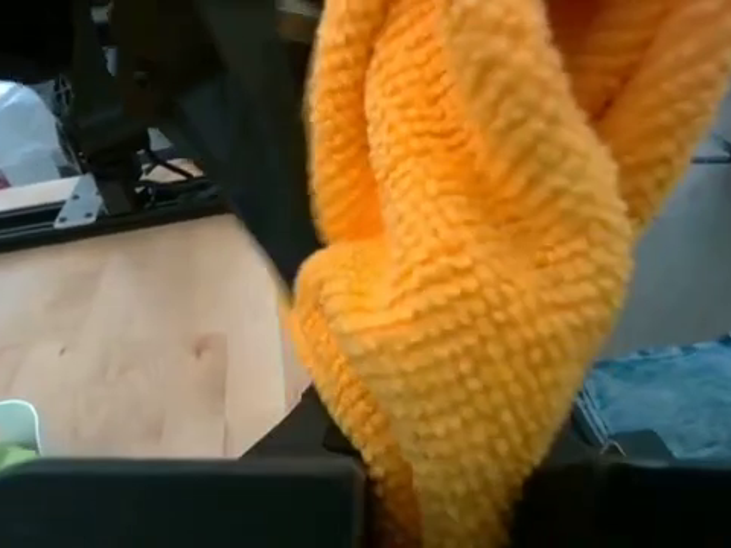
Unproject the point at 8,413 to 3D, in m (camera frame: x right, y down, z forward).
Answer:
(-0.218, 0.085, 0.288)

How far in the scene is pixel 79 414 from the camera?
0.380 meters

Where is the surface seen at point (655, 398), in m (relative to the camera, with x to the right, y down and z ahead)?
(0.213, 0.091, 0.369)

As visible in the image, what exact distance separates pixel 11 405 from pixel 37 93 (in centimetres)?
224.7

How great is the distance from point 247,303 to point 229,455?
161 mm

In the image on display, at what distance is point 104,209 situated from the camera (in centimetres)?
59.7

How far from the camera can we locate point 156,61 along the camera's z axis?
11.9cm

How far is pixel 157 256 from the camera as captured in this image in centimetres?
54.1

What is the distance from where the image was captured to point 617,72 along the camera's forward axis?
0.213 ft

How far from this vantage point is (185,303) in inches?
18.71

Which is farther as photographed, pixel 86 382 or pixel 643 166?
pixel 86 382

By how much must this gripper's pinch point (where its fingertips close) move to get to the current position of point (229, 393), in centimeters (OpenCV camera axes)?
(-11.3, 7.5, 27.6)

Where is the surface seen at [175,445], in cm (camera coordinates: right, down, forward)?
(-13.9, 12.5, 35.2)

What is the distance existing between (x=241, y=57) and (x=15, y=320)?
0.503 m

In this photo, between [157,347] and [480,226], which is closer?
[480,226]

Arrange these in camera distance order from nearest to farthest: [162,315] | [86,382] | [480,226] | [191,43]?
[480,226] → [191,43] → [86,382] → [162,315]

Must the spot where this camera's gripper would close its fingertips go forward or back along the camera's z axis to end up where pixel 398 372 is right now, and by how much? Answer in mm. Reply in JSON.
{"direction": "back", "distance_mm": 51}

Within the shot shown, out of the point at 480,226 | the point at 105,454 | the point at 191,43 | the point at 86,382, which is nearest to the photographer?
the point at 480,226

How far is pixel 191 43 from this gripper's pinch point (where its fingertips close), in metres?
0.087

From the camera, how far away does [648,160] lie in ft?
0.212

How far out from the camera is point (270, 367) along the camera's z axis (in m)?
0.403

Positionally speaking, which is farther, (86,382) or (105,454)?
(86,382)

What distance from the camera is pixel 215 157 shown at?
112 millimetres

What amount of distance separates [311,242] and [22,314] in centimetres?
51.5

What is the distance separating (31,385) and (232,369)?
178 mm

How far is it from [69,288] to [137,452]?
0.810 ft

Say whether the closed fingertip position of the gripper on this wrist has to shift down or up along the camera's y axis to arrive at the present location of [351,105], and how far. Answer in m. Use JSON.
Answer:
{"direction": "up", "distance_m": 0.044}
